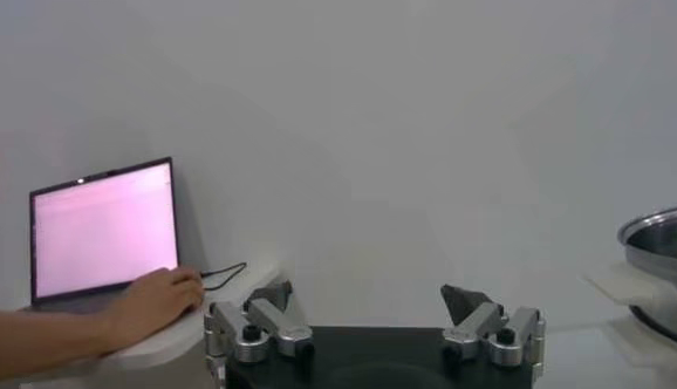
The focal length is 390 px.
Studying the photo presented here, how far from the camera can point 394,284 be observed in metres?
0.705

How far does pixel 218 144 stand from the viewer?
0.762 meters

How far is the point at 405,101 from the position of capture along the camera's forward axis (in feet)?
2.185

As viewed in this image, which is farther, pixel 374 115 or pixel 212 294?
pixel 374 115

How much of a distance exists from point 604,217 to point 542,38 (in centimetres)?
30.8

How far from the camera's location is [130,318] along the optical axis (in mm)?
473

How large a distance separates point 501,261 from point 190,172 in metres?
0.615

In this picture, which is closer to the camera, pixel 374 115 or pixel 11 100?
pixel 374 115

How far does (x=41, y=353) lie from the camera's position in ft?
1.340

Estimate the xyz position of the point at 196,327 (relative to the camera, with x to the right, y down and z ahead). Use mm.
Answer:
(-178, 166, 487)

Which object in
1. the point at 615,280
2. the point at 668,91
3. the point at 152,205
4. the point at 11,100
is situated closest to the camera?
the point at 615,280

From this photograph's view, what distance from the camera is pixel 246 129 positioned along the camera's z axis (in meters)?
0.744

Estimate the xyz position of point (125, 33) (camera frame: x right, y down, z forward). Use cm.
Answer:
(-42.5, -32.2, 78.2)

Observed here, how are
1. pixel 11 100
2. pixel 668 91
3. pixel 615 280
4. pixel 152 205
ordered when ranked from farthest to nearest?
1. pixel 11 100
2. pixel 152 205
3. pixel 668 91
4. pixel 615 280

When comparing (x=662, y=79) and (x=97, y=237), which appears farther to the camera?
(x=97, y=237)

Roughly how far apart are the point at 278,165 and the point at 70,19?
536mm

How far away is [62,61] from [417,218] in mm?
800

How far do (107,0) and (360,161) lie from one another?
0.604 metres

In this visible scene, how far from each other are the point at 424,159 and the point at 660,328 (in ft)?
1.334

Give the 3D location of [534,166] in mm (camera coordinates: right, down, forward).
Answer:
(327, -46, 627)

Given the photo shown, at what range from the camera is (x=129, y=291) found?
1.633ft

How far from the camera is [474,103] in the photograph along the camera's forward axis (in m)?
0.638

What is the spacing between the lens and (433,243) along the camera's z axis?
68.0 cm
